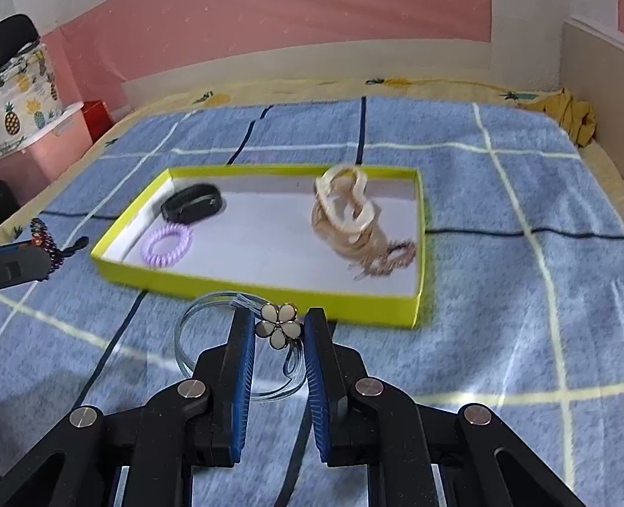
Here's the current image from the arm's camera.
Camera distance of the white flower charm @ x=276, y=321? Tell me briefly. Around 0.123 meters.
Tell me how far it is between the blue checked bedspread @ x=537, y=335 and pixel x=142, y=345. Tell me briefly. Just about 0.289 meters.
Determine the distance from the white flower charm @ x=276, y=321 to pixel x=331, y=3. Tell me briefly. Close to 1.365 meters.
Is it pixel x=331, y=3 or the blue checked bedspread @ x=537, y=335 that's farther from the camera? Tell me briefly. Pixel x=331, y=3, I'd say.
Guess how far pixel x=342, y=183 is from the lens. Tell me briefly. Its depth is about 0.314 meters.
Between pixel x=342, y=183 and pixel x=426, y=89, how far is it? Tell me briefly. That's roughly 1.115 meters.
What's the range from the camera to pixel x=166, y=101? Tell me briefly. The depth is 1.485 meters.
